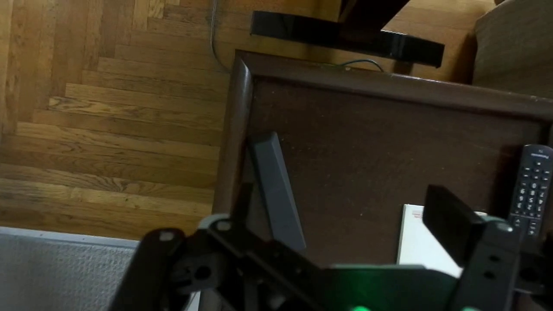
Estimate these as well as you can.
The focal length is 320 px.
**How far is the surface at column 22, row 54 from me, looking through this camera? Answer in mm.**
1109

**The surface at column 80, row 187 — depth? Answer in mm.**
1153

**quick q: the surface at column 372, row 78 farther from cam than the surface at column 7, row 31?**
Nope.

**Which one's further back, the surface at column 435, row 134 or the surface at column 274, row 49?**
surface at column 274, row 49

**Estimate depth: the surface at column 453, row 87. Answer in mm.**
447

